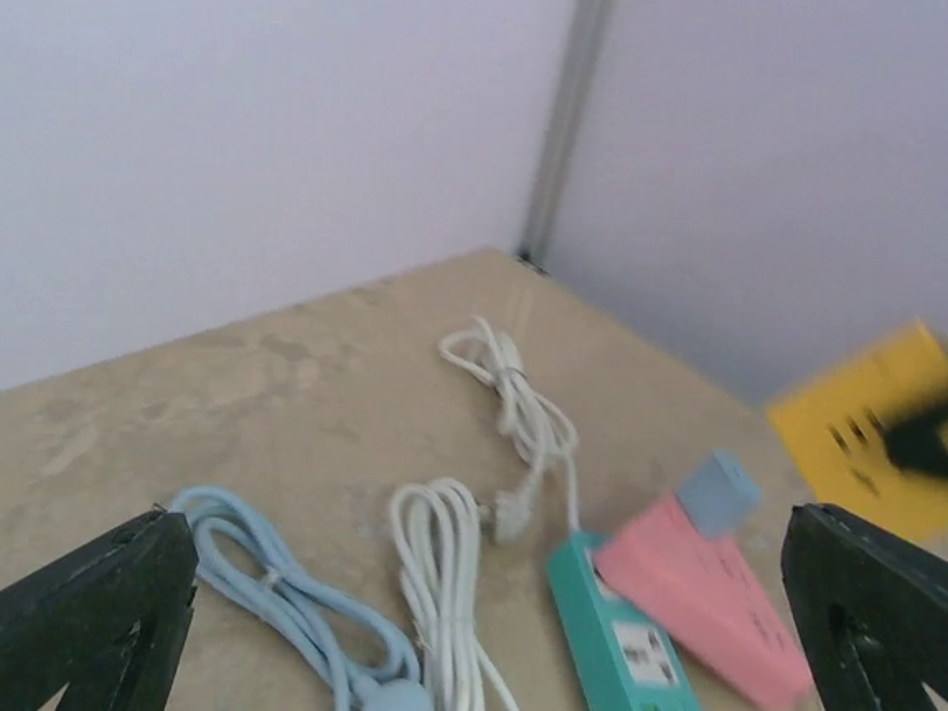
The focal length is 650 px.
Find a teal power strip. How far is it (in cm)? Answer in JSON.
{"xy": [625, 657], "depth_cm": 34.4}
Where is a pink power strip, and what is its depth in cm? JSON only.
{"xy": [694, 583], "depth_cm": 37.5}
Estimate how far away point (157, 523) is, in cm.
8.7
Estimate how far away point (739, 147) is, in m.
0.65
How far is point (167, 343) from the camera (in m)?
0.56
